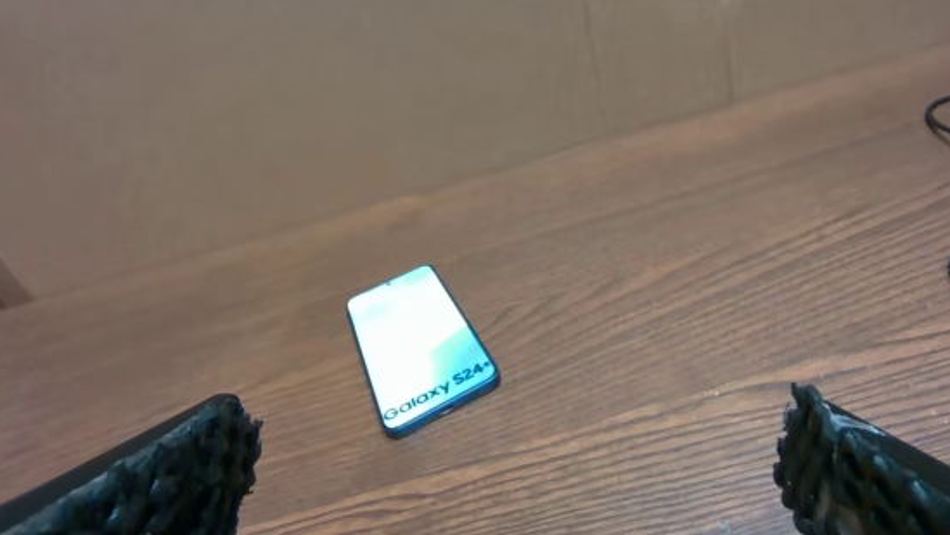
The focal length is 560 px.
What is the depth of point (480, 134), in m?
0.613
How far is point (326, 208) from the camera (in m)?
0.625
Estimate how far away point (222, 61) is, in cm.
54.4
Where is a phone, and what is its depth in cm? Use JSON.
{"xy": [431, 371], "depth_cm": 35.5}
